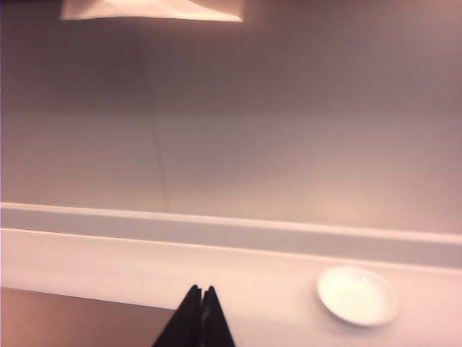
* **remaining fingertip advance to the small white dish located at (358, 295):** 0.244m.
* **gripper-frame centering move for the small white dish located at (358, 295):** Right: 0.176m; down: 0.305m.
